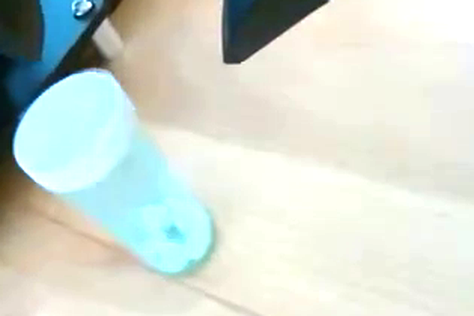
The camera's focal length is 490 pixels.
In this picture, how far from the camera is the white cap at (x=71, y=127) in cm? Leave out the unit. 10.2
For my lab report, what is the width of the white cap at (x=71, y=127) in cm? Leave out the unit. 2.6
